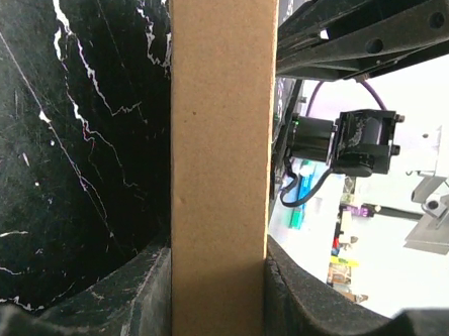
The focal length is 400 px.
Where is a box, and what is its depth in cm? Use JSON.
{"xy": [223, 16], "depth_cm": 10.3}
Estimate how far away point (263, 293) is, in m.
0.123
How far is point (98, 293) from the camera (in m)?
0.087
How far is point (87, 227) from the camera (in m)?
0.136
